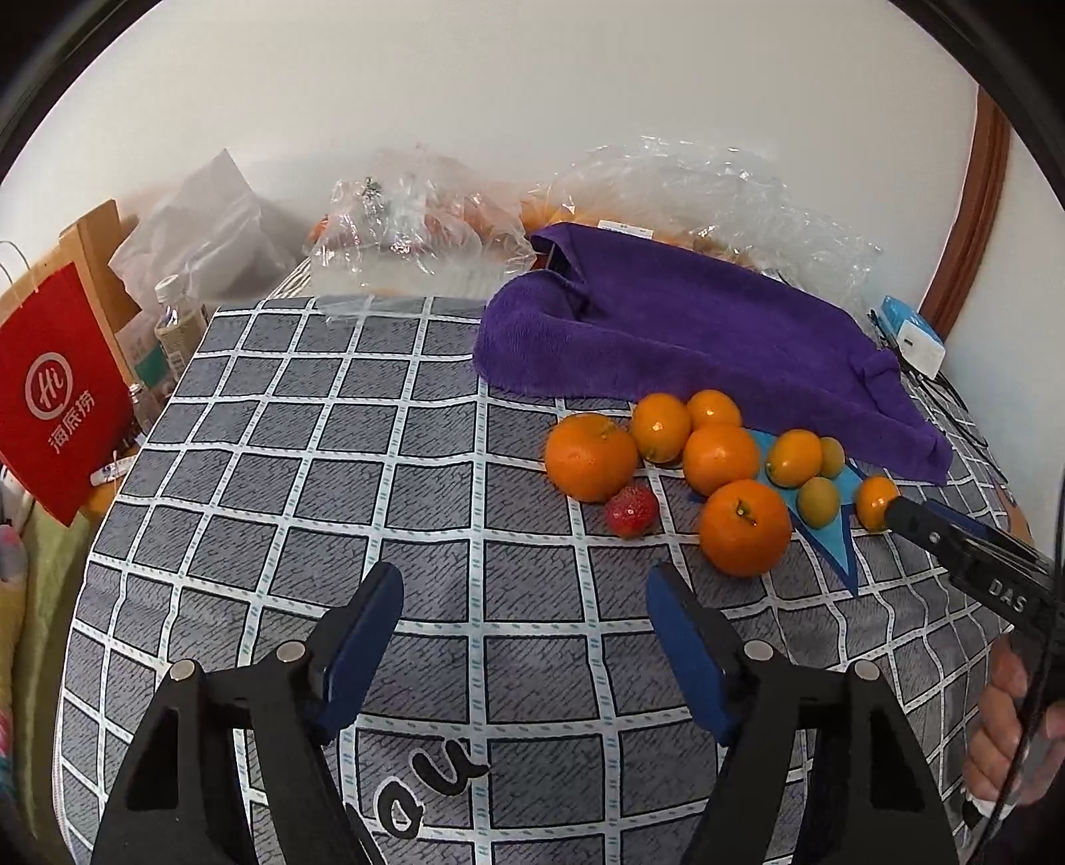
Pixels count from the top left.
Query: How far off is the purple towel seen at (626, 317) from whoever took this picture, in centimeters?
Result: ~28.1 cm
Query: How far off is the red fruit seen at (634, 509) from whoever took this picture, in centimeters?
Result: ~16.1 cm
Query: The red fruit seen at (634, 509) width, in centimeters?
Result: ~2.4 cm
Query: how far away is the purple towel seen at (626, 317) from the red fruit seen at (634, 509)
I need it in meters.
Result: ~0.176 m
